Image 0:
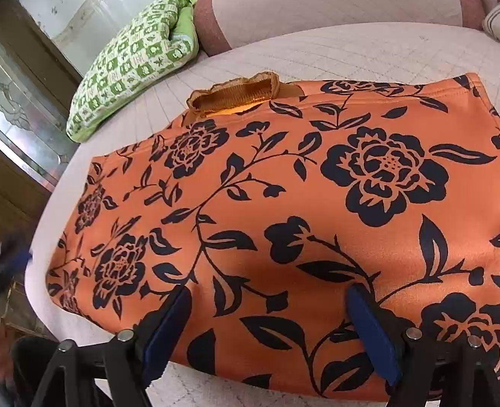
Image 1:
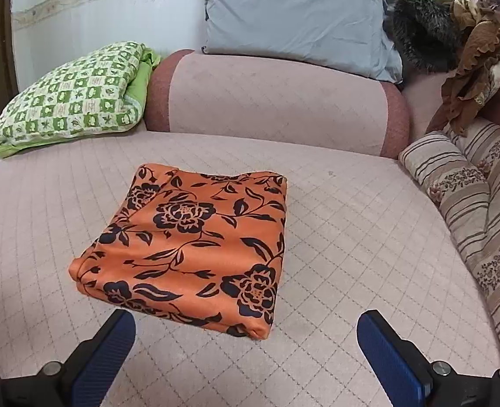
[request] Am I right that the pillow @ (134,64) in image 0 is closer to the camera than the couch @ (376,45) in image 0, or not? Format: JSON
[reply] {"value": false}
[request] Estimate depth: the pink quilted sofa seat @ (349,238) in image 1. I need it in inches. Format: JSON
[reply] {"value_in": 16.7}
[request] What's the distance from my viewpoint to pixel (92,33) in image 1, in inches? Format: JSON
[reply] {"value_in": 33.0}
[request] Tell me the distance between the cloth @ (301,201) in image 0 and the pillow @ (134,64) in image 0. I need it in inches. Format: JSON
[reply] {"value_in": 23.3}
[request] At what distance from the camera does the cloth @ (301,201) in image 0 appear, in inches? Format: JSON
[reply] {"value_in": 5.2}
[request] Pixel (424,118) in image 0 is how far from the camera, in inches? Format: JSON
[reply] {"value_in": 4.9}
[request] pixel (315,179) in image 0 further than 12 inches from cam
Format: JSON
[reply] {"value": false}
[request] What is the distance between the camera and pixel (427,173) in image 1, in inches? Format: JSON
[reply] {"value_in": 22.3}
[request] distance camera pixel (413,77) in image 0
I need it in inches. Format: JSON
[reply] {"value_in": 7.3}
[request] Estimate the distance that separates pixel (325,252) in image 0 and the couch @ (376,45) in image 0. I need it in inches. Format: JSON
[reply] {"value_in": 13.2}
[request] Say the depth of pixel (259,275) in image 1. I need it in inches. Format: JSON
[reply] {"value_in": 11.4}
